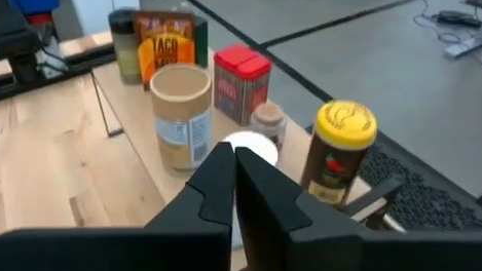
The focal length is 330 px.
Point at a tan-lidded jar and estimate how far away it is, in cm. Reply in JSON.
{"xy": [268, 116], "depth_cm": 35.6}
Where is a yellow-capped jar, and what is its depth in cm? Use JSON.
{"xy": [346, 123], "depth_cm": 27.4}
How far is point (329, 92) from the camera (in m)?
1.901
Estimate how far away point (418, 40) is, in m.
2.327
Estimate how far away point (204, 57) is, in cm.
51.3
